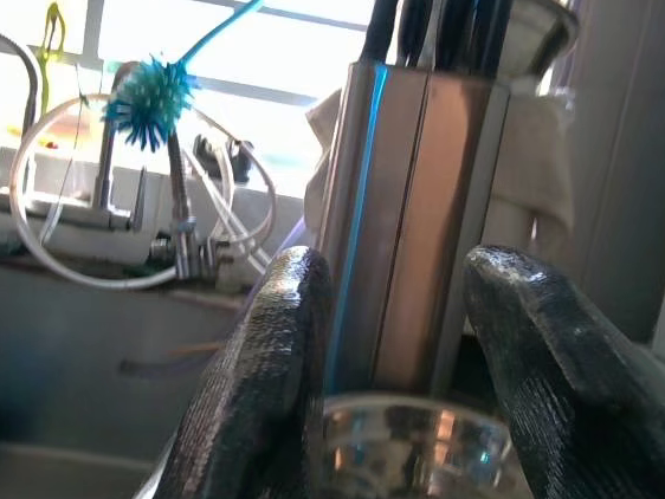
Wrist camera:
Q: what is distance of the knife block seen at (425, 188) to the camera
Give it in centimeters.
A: 30.3 cm.
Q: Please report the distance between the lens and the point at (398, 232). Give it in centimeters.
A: 30.7 cm.
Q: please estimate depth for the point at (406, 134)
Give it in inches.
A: 11.8 in.
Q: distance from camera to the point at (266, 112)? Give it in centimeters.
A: 62.4 cm.
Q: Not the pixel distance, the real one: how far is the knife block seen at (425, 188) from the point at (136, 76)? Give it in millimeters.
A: 282 mm.
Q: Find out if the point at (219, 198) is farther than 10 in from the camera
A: Yes.
